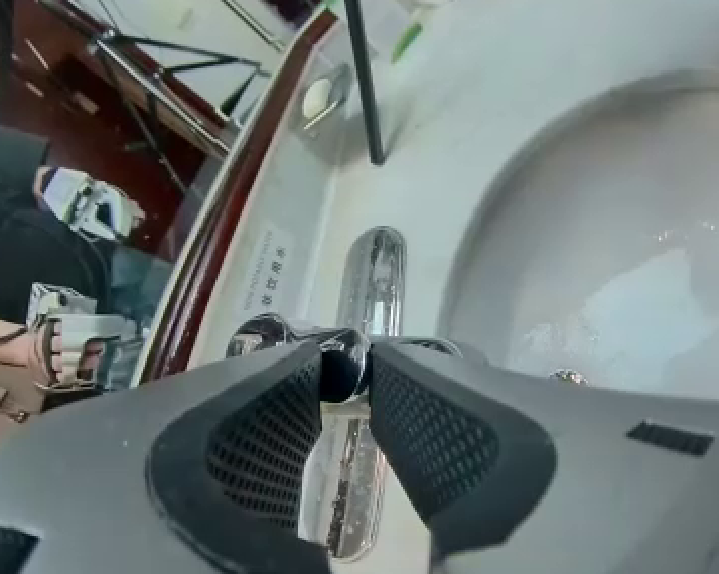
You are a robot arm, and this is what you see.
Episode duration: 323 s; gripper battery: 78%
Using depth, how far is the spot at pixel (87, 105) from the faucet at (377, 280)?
approx. 1.720 m
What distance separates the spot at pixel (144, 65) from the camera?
approx. 0.391 m
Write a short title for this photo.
Gripper at a Sink Faucet
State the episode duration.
323 s
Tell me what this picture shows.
A gripper with dark textured fingers is at a chrome faucet beside a pale sink basin, with a person's hands wearing white devices visible at the left.
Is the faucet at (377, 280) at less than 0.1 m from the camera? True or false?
false
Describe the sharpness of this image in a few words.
Somewhat soft and slightly blurry
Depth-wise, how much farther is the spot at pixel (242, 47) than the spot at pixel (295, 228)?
approx. 0.273 m
